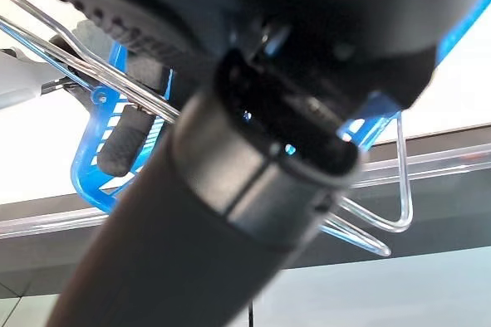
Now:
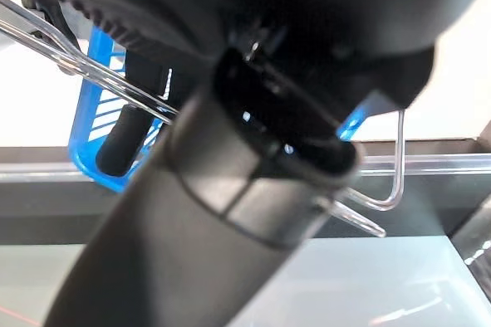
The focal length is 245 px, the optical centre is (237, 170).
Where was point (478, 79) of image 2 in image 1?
out of view
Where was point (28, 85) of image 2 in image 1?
[63, 137]
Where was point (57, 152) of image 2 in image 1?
hidden
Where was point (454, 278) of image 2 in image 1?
out of view
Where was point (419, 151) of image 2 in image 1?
out of view
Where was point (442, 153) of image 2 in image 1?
out of view
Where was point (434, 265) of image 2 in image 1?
out of view
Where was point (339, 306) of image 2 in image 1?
out of view
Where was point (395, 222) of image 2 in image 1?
[479, 232]
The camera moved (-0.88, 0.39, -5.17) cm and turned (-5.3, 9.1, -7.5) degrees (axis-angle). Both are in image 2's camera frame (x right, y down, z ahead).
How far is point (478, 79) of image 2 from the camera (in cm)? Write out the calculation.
Same point in image 1: out of view, so can't triangulate
Depth by eye ≈ 54.1 cm
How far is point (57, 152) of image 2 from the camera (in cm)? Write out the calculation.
Same point in image 1: hidden, so can't triangulate
Depth by eye ≈ 64.5 cm
